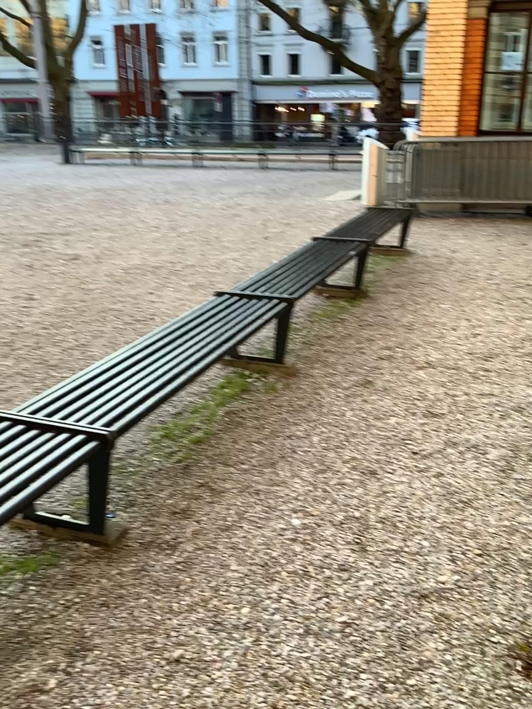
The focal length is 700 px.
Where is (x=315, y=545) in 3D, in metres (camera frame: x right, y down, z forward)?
(0.19, 0.74, 2.68)

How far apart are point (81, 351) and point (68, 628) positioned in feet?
8.73

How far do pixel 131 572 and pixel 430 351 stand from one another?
2851 mm

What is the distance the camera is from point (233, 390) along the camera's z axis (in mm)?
4146

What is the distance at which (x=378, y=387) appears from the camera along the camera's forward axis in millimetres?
4159

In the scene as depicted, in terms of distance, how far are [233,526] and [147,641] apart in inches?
27.2

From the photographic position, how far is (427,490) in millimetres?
3051

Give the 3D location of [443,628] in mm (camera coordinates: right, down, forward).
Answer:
(577, 888, 2244)

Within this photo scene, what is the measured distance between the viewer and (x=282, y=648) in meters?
2.17

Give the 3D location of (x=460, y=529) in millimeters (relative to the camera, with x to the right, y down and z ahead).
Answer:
(777, 700, 2767)

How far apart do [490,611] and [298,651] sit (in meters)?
0.67

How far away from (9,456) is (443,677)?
1594 millimetres

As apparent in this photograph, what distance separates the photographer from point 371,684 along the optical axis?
2020mm

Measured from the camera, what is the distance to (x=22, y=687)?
2.05m

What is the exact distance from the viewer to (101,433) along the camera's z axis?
2682mm

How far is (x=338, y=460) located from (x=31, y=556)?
4.65 ft

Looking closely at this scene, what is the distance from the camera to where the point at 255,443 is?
350 cm

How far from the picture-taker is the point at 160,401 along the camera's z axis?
4.03 m
